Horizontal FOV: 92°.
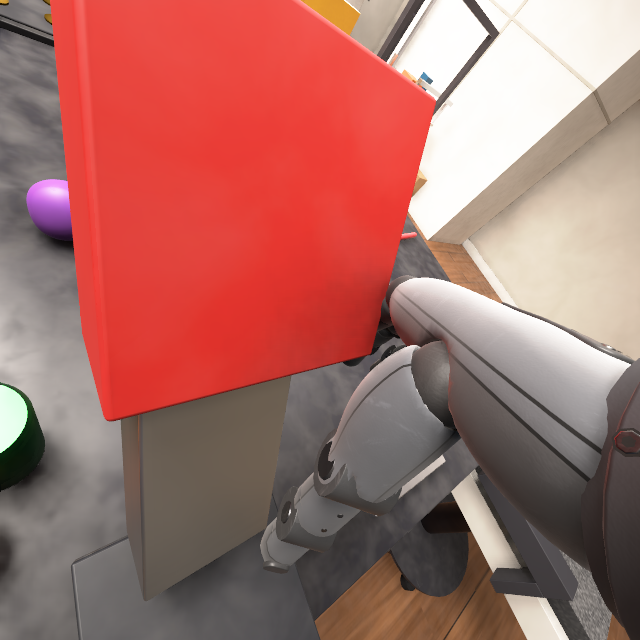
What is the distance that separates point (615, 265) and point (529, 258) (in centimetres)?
64.0

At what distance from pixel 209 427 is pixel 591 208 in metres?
3.662

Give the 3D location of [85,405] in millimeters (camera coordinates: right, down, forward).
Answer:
(-230, 84, 302)

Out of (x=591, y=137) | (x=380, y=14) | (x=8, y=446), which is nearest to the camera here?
(x=8, y=446)

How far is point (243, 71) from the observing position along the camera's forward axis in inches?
2.83

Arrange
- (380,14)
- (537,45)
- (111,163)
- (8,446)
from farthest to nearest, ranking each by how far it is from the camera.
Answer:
(380,14), (537,45), (8,446), (111,163)

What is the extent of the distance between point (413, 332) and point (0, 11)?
0.833 m

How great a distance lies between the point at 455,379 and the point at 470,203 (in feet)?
10.322

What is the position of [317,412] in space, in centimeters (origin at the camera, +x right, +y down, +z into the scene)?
(-0.4, 13.2, 43.9)

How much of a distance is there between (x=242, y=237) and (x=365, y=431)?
0.216ft

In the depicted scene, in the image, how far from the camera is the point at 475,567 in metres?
1.362

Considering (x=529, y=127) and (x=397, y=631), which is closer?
(x=397, y=631)

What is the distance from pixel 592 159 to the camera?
8.718ft

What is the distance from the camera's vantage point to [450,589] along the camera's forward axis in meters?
1.163

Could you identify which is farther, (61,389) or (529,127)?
(529,127)

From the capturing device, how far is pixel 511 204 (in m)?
3.148

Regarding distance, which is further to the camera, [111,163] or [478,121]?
[478,121]

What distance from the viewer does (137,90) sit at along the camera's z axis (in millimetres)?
61

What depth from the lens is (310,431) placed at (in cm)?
41.7

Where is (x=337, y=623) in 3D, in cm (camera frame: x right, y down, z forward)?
(5.6, 96.4, 97.7)

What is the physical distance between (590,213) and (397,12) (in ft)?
11.420

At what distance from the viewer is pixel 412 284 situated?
11.9 cm

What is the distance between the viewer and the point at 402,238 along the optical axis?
873mm
